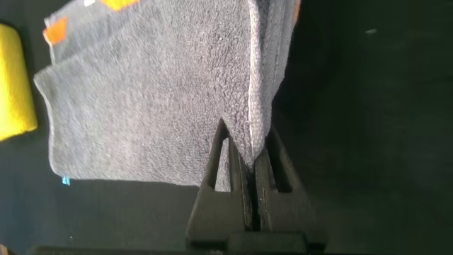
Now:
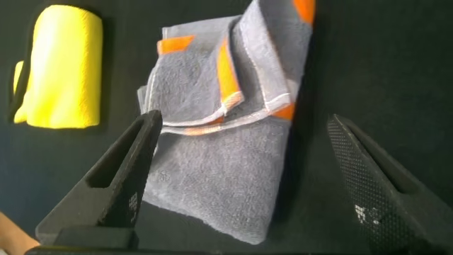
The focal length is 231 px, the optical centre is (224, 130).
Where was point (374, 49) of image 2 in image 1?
out of view
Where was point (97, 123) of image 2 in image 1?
[35, 127]
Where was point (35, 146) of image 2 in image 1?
[0, 167]
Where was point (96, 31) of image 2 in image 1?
[10, 41]
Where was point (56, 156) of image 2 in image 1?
[18, 170]
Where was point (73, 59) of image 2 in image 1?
out of view
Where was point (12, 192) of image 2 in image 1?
out of view
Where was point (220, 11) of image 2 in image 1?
out of view
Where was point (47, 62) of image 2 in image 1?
out of view
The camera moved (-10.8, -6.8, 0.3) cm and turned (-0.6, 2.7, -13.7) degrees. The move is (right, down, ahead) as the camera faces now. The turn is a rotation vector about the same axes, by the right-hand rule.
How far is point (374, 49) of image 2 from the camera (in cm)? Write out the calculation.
Same point in image 1: out of view, so can't triangulate
Depth by eye ≈ 18.7 cm
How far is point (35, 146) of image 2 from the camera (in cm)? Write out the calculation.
Same point in image 1: (0, 167)
Lens distortion: small
With the camera's turn undone = (0, 167) rotated by (0.6, -2.7, 13.7) degrees = (-24, 108)
Shift in x = -24 − 35 = -59 px
Pixels from centre = -24 − 224 = -248 px
Depth = (focal length × move right − pixels from centre × move ahead) ÷ shift = (231 × (-10.8) − (-248) × 0.3) ÷ (-59) = (-2494.8 − (-74.4)) ÷ (-59) = -2420.4 ÷ (-59) = 41.0 cm
